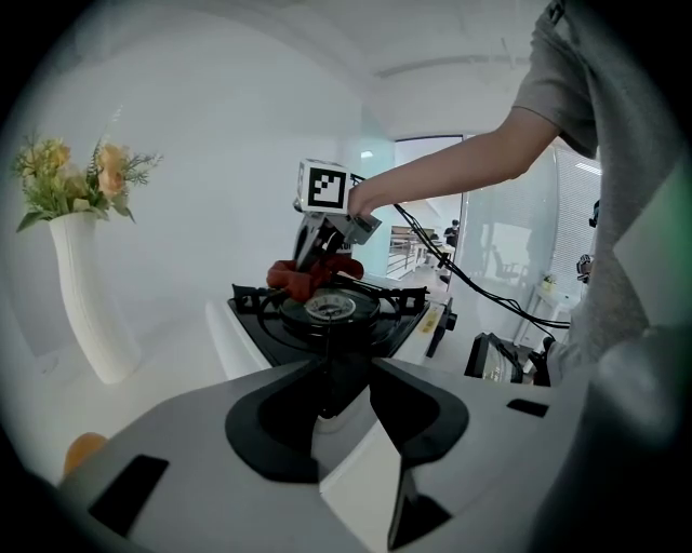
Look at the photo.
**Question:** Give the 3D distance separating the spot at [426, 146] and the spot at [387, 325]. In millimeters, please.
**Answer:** 2385

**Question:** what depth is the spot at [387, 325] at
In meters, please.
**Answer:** 0.187

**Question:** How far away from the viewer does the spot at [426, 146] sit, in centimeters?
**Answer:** 155.5

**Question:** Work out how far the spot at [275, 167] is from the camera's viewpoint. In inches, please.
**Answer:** 30.9

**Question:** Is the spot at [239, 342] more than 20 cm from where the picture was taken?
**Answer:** no

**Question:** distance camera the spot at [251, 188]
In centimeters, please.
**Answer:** 72.5

